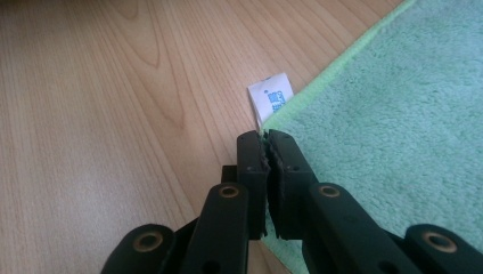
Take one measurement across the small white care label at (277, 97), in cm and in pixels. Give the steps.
Real size: about 2.0 cm
Edge pixels: (253, 106), (292, 93)
Size in pixels = sqrt((292 - 253)^2 + (106 - 93)^2) = 41 px
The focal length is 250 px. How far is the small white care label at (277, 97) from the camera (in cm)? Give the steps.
Depth = focal length * real size / size in pixels = 250 * 2.0 / 41 = 12.2 cm
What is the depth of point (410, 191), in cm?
8.9
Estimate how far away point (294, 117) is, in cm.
10.6
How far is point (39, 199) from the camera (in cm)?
11.1
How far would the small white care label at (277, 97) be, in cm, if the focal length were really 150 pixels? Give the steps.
Depth = focal length * real size / size in pixels = 150 * 2.0 / 41 = 7.3 cm
